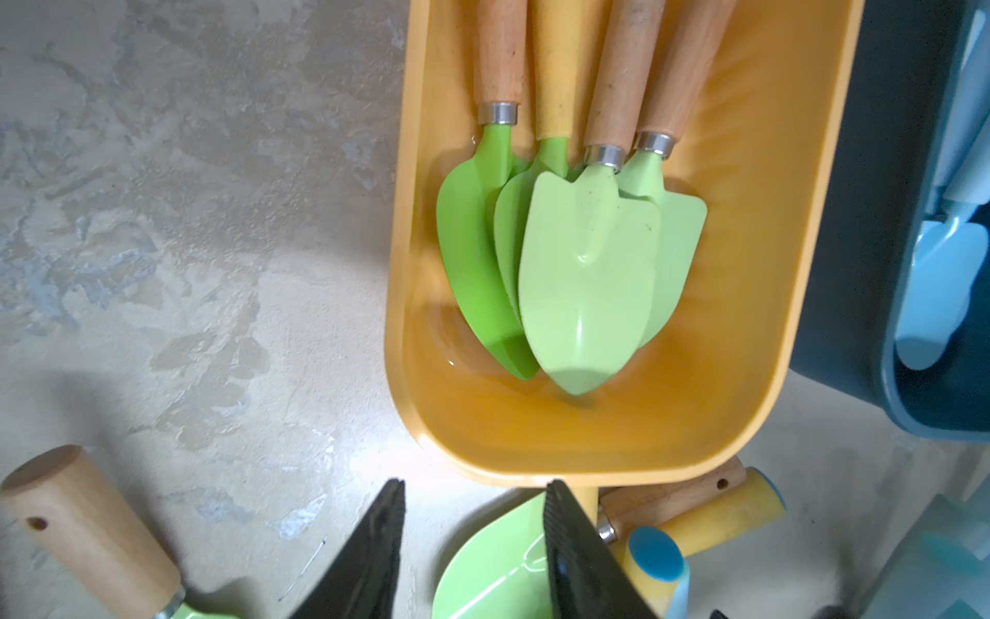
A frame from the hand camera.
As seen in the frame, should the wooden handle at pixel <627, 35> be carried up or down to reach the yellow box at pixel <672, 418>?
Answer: Down
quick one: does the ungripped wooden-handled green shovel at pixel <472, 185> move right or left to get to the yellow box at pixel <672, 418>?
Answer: Right
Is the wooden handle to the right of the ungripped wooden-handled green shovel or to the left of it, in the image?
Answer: Right
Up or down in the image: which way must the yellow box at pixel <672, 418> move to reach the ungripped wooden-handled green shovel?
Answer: Up
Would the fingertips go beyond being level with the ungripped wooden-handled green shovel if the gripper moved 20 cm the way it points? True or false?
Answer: True
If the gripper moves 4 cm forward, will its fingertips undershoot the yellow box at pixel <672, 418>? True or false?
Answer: True
